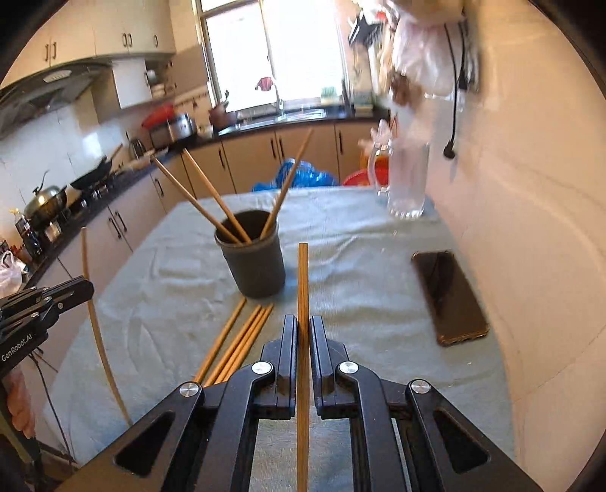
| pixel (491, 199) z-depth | 0.364 m. |
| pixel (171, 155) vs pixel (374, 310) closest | Pixel (374, 310). |
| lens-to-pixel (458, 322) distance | 0.237 m. |
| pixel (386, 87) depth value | 0.730 m. |
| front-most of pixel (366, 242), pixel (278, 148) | Pixel (366, 242). |
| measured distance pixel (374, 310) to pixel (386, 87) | 0.956 m. |
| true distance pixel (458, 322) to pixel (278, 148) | 1.407 m. |
